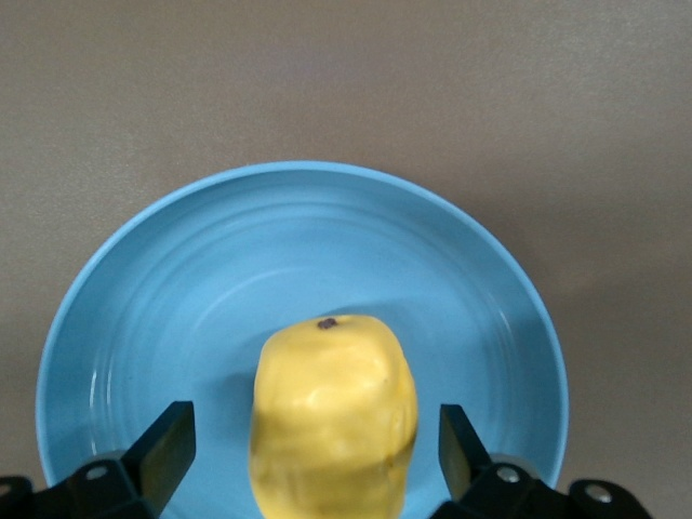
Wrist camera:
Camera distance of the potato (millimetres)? 133 millimeters
